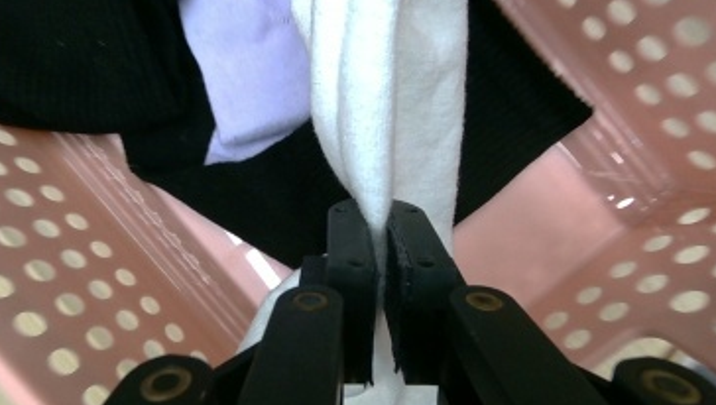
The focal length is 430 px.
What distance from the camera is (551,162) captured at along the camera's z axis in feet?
0.576

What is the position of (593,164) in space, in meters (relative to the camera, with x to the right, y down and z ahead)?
(0.093, -0.015, 0.175)

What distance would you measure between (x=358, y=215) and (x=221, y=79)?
9.4 centimetres

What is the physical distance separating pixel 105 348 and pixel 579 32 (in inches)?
7.77

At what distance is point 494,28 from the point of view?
6.58 inches

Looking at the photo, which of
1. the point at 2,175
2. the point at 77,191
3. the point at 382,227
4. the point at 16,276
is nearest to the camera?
the point at 382,227

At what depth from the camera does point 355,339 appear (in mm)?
80

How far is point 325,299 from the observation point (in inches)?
2.83

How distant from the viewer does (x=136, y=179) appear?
18.3 cm

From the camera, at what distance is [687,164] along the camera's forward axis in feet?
0.526

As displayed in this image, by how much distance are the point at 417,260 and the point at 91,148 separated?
16.7 cm

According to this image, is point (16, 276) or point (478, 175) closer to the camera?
point (16, 276)

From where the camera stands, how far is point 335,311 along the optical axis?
0.069 metres

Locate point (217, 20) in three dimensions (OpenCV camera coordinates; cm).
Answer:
(-5.4, -7.0, 16.1)

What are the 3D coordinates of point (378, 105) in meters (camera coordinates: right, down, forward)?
(0.004, -0.021, 0.093)

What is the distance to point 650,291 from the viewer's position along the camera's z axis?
143 millimetres

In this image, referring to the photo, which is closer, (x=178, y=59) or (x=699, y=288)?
(x=699, y=288)

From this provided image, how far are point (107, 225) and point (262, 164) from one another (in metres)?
0.078

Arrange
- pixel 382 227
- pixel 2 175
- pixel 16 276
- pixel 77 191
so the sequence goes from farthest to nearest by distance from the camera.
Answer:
pixel 77 191, pixel 2 175, pixel 16 276, pixel 382 227

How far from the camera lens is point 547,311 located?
17.1 cm

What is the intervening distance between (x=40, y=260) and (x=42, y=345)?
0.108 ft

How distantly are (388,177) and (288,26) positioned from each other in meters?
0.093
